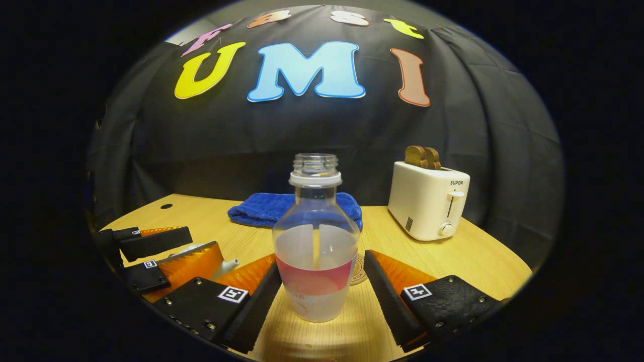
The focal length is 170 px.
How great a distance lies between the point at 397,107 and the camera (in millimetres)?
393

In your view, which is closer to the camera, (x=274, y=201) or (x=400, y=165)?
(x=400, y=165)

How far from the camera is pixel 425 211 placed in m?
0.241

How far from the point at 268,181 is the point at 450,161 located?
62.3 centimetres

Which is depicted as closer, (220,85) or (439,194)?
(439,194)

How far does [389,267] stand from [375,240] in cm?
19.3

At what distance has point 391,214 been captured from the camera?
40.3 cm

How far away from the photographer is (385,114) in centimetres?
39.8

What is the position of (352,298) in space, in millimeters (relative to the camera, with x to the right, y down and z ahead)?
(35, 157, 146)

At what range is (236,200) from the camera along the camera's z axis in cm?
47.3

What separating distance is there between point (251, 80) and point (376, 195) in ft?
1.853

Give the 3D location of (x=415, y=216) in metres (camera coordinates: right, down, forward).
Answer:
(0.176, 0.069, 0.263)

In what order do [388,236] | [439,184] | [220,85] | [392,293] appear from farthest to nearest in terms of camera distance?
[220,85]
[388,236]
[439,184]
[392,293]

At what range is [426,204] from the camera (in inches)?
9.39

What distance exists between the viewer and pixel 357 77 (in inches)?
14.41

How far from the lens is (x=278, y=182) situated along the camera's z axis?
447 mm

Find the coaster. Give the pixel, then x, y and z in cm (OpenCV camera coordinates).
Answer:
(358, 269), at (5.1, 13.8, 19.8)

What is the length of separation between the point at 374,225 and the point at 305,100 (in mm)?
408

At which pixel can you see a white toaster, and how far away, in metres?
(427,201), 0.236 metres
